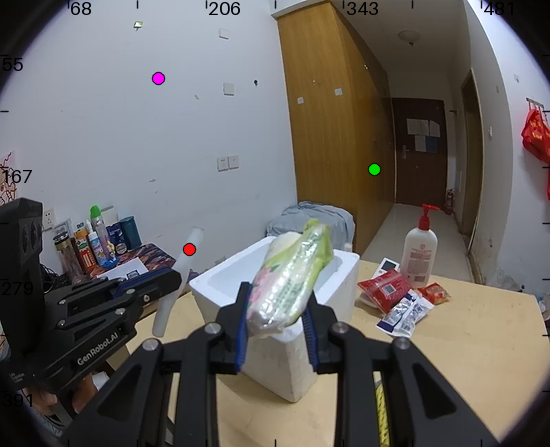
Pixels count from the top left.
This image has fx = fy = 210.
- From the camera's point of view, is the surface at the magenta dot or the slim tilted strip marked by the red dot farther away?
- the surface at the magenta dot
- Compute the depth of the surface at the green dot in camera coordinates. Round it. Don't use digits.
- two hundred centimetres
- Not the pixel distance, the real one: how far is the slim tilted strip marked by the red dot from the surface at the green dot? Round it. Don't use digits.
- two hundred twenty-six centimetres
